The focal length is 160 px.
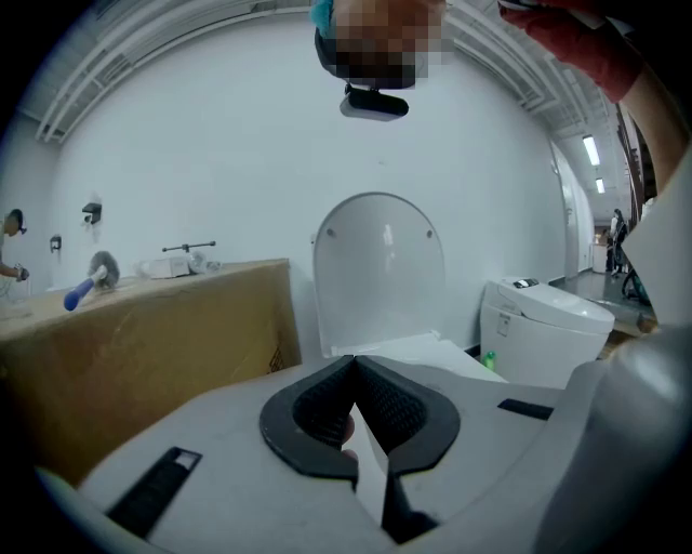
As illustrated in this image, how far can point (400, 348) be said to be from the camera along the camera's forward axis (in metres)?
0.383

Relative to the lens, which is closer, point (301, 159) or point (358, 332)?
point (358, 332)

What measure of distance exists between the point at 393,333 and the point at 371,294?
13.0 cm

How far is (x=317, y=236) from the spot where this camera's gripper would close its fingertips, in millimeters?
300

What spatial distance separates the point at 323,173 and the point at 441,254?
0.492m

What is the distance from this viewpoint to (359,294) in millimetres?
400

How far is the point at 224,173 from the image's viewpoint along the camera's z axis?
467 millimetres

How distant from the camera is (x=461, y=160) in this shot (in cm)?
63.8

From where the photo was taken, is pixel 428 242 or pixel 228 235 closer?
pixel 428 242

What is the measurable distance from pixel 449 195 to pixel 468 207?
0.140 metres

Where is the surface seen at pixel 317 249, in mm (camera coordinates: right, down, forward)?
(-73, -61, 362)

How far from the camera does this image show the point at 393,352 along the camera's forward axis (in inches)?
14.65

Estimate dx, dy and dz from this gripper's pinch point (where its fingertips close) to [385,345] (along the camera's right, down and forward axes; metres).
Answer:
(0.084, 0.126, 0.287)

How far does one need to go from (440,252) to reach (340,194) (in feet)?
1.323

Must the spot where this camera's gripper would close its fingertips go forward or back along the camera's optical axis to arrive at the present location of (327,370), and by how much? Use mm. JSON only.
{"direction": "back", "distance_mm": 25}

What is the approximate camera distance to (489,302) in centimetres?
67.4

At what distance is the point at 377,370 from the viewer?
0.278 feet

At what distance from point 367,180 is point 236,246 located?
21.80 inches

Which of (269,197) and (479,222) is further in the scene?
(479,222)

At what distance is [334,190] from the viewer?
562mm

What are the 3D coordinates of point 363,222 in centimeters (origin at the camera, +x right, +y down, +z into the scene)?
(3.4, -13.0, 38.3)

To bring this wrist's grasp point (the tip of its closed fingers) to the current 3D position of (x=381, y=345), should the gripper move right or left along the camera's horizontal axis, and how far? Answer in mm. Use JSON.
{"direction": "right", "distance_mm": 73}

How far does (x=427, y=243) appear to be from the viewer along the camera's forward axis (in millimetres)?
416

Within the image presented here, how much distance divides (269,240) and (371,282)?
40.1cm

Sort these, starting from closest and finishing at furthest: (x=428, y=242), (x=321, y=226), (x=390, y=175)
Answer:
(x=321, y=226) < (x=428, y=242) < (x=390, y=175)

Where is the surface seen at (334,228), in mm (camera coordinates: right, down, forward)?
(-35, -109, 366)

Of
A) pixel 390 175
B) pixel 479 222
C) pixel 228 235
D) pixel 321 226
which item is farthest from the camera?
pixel 479 222
